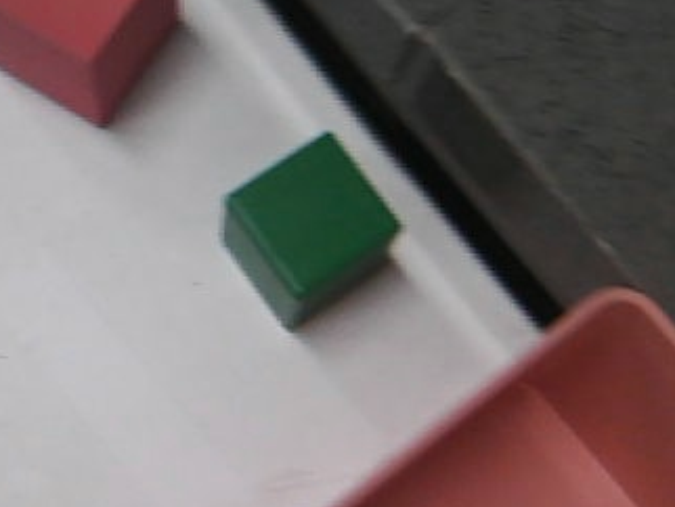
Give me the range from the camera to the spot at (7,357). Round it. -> 40 cm, roughly.
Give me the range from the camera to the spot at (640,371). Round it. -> 35 cm, roughly.
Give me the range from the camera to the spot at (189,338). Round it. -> 41 cm, roughly.
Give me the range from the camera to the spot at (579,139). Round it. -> 35 cm, roughly.
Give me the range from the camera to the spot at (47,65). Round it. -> 40 cm, roughly.
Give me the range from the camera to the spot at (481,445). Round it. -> 41 cm, roughly.
